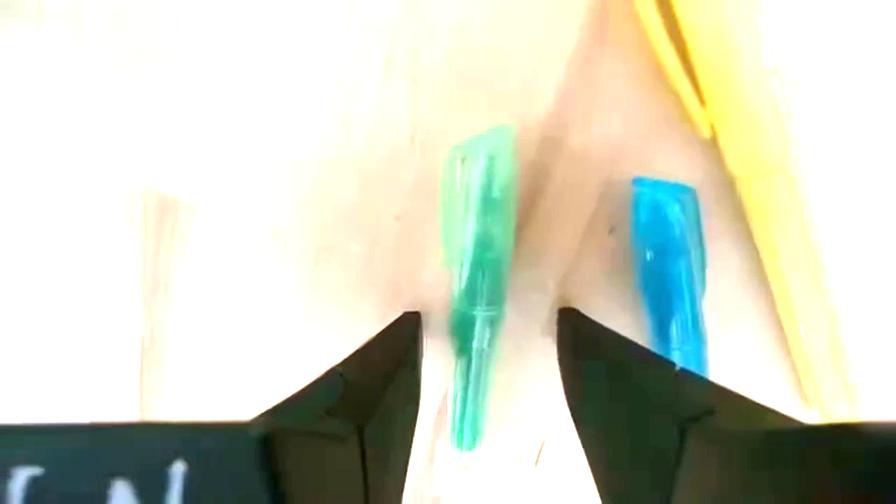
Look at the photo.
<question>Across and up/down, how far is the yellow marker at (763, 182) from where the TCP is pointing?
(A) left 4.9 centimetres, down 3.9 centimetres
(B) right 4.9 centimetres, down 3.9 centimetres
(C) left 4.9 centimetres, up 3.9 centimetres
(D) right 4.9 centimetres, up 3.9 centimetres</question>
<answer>D</answer>
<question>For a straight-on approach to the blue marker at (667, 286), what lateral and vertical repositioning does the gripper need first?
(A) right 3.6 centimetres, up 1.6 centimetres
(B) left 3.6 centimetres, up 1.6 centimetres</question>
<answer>A</answer>
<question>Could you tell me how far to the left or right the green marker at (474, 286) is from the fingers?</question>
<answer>left 0.5 centimetres</answer>
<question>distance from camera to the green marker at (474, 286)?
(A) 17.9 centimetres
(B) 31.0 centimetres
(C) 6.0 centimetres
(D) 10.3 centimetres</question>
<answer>D</answer>
